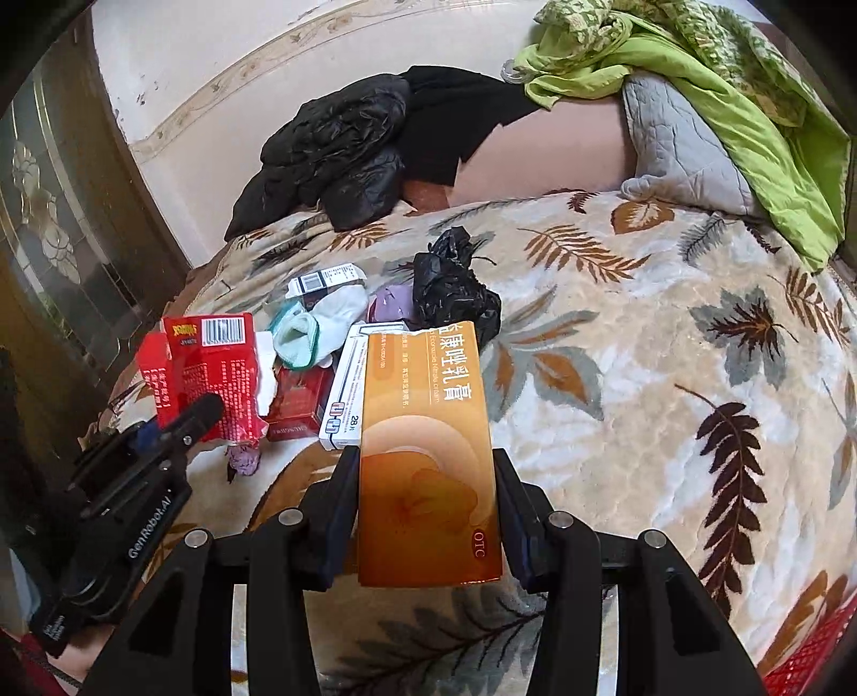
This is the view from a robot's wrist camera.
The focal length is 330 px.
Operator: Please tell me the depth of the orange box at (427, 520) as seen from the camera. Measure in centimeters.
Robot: 9.8 centimeters
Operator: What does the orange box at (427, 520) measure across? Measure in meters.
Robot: 0.045 meters
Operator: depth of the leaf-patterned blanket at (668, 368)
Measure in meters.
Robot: 0.204 meters
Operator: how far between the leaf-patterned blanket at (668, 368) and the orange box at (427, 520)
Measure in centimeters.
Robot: 22.2 centimeters
